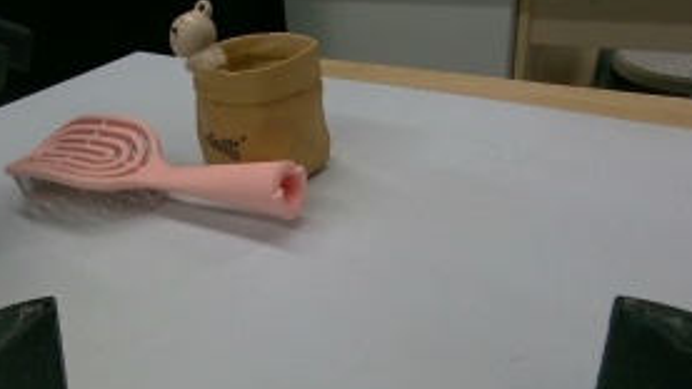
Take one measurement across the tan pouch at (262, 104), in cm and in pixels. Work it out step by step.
Real size ~ 7.2 cm
Edge pixels: (199, 110), (321, 100)
Apparent size = sqrt((321 - 199)**2 + (110 - 100)**2) = 122 px
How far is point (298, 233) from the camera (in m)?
0.296
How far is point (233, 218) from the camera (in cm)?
31.9
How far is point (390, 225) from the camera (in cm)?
28.7
